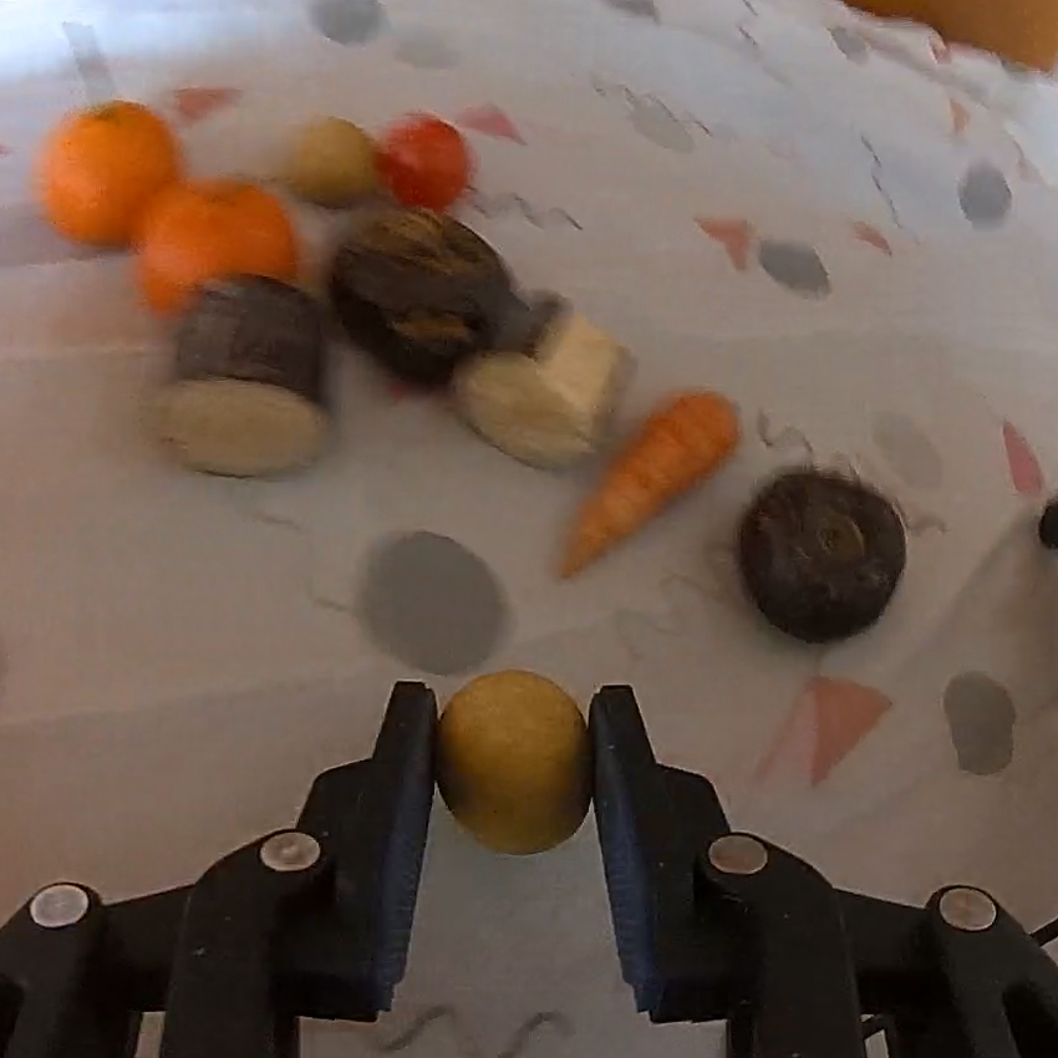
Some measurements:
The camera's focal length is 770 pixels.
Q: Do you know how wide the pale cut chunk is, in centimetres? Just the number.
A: 3.8
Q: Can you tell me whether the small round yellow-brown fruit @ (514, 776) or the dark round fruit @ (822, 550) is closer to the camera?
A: small round yellow-brown fruit
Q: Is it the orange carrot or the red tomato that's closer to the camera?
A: orange carrot
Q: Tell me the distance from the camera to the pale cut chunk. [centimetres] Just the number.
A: 16.0
